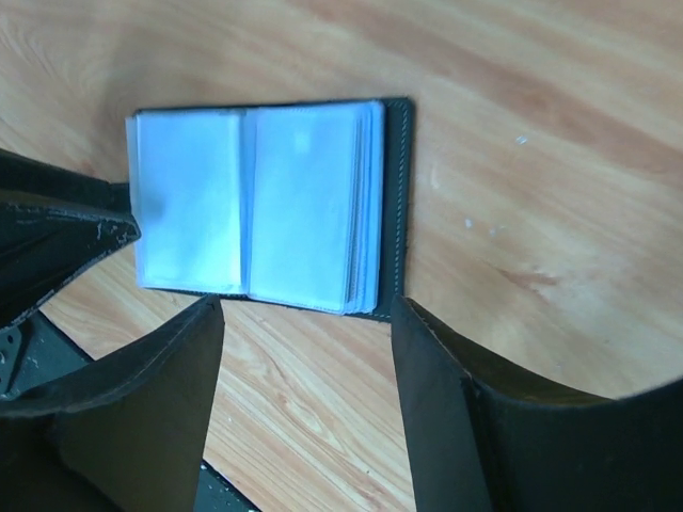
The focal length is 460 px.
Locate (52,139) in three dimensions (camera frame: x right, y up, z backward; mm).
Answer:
(-188, 76, -283)

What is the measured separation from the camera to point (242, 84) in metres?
0.231

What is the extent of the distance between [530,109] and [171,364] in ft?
0.555

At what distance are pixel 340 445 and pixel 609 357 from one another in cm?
13.5

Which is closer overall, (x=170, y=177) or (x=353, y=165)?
(x=353, y=165)

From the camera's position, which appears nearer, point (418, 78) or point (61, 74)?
point (418, 78)

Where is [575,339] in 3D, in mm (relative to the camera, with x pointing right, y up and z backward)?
(98, -35, -199)

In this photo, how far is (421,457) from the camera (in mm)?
108

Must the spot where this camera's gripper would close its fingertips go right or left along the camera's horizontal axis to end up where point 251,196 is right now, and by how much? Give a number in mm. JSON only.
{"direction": "left", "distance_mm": 28}

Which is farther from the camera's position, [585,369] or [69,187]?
[69,187]

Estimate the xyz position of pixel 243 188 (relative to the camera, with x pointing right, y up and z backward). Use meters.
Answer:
(-0.050, 0.034, -0.230)

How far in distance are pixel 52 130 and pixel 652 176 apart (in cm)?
32.5

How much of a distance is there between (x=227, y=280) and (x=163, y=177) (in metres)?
0.065

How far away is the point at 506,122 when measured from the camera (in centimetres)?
19.4

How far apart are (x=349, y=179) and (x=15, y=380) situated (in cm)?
30.7

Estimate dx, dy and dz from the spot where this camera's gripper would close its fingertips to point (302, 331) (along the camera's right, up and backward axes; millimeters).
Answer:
(-3, -23, -95)

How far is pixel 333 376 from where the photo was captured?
0.792 feet

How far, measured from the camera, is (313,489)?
0.257m

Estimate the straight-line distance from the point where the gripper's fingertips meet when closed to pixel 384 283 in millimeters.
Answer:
78

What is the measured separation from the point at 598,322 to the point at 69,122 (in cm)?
30.9

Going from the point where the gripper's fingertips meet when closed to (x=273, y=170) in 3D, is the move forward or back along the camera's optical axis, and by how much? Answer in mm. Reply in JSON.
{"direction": "forward", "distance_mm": 71}

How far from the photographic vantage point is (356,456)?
244 mm

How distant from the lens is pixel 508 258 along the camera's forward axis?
0.665 ft

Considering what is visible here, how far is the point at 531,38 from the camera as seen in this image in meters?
0.186

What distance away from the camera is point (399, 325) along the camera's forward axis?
13.2 cm

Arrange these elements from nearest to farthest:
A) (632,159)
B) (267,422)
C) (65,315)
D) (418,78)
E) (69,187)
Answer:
1. (632,159)
2. (418,78)
3. (69,187)
4. (267,422)
5. (65,315)

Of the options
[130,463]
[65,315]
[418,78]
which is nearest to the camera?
[130,463]
